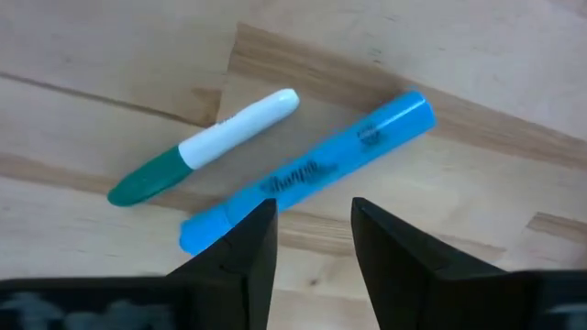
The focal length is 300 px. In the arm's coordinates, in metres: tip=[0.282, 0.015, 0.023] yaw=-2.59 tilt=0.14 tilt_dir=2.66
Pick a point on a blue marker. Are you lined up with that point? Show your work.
Blue marker: pixel (312, 174)
Where the gripper would land: (315, 191)
Error right in the picture ≈ -0.001 m
Error up in the picture ≈ 0.008 m
Picture right, in the arm's axes = (cos(yaw), sin(yaw)) = (cos(-2.59), sin(-2.59)) = (-0.852, -0.524)
Picture up, in the arm's axes = (-sin(yaw), cos(yaw)) = (0.524, -0.852)
Move = error right × picture right + error up × picture up = -0.001 × (-0.852, -0.524) + 0.008 × (0.524, -0.852) = (0.005, -0.006) m
Target = tip + move = (0.282, 0.015) + (0.005, -0.006) = (0.287, 0.009) m
Distance to move = √(0.005² + (-0.006)²) = 0.008 m
Lined up (within 0.02 m)? 0.008 < 0.02, so yes
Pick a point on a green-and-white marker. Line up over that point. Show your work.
Green-and-white marker: pixel (206, 150)
Where the gripper would land: (315, 191)
Error right in the picture ≈ -0.042 m
Error up in the picture ≈ 0.018 m
Picture right, in the arm's axes = (cos(yaw), sin(yaw)) = (cos(-2.59), sin(-2.59)) = (-0.852, -0.524)
Picture up, in the arm's axes = (-sin(yaw), cos(yaw)) = (0.524, -0.852)
Move = error right × picture right + error up × picture up = -0.042 × (-0.852, -0.524) + 0.018 × (0.524, -0.852) = (0.045, 0.007) m
Target = tip + move = (0.282, 0.015) + (0.045, 0.007) = (0.327, 0.022) m
Distance to move = √(0.045² + 0.007²) = 0.046 m
Lined up to begin with (within 0.02 m)? 0.046 ≥ 0.02, so no
